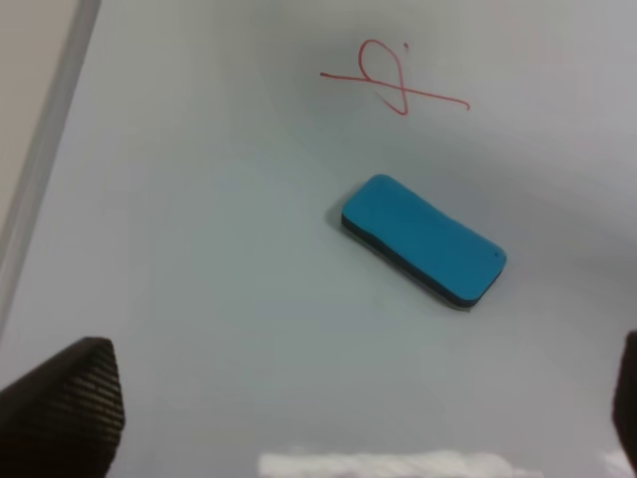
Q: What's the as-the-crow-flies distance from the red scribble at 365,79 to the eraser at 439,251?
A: 0.160m
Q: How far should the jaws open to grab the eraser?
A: 0.047m
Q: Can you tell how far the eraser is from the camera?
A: 0.396m
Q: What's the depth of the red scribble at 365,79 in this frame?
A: 0.476m
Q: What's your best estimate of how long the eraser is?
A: 0.107m
